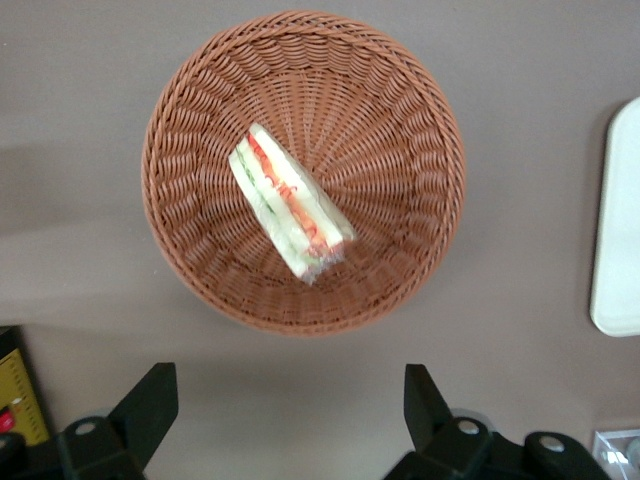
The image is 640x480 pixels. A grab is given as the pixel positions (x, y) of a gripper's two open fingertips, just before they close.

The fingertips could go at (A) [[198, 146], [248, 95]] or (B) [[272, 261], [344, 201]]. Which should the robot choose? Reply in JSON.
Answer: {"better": "B", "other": "misses"}

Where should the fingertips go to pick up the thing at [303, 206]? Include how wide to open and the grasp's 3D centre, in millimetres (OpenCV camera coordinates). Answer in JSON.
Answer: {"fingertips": [[267, 245], [329, 198]], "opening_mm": 64, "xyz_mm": [-20, -19, 314]}

